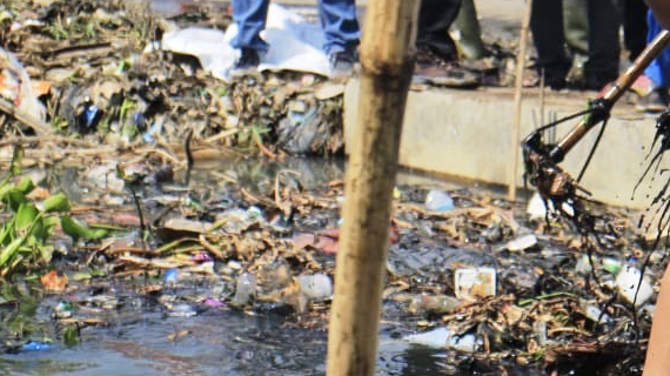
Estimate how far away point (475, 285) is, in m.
5.85
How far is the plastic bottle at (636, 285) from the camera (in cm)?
556.2
